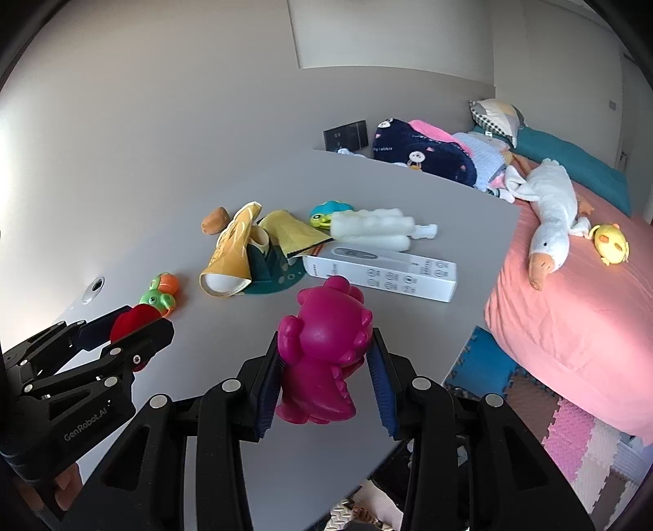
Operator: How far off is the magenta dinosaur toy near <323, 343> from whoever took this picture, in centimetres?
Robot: I'd say 9.2 cm.
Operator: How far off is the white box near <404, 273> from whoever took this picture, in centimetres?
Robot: I'd say 20.7 cm.
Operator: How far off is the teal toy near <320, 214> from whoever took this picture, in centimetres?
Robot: I'd say 28.8 cm.
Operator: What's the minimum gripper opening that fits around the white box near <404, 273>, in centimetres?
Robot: The white box near <404, 273>: about 3.6 cm.
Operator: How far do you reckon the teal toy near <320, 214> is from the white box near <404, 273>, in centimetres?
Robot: That's roughly 12.9 cm.
